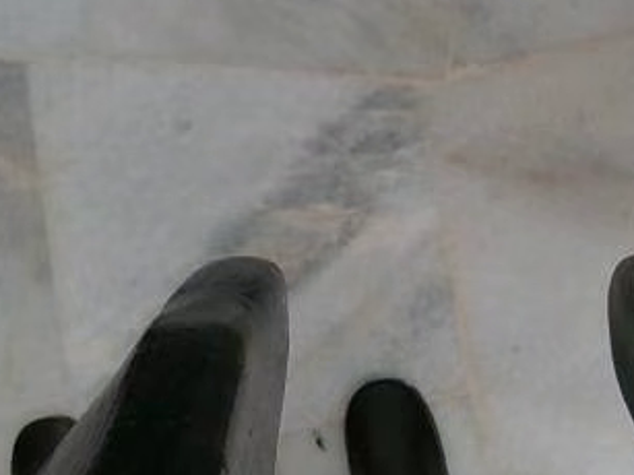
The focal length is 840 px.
Find the distance between pixel (x=490, y=149) and the camera. In centimeters, please. Answer in JSON.
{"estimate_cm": 68.4}
Find the distance between pixel (x=376, y=93) and the camera. In centimeters, please. Answer in JSON.
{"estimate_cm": 70.0}
Find the distance between pixel (x=378, y=352) and the camera. In centimeters, please. Answer in JSON.
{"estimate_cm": 67.9}
Find the distance between pixel (x=463, y=426) and the camera. In centimeters, please. Answer in JSON.
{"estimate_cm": 66.5}
Find the distance between pixel (x=601, y=129) and the camera. In centimeters, please. Answer in JSON.
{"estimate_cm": 67.7}
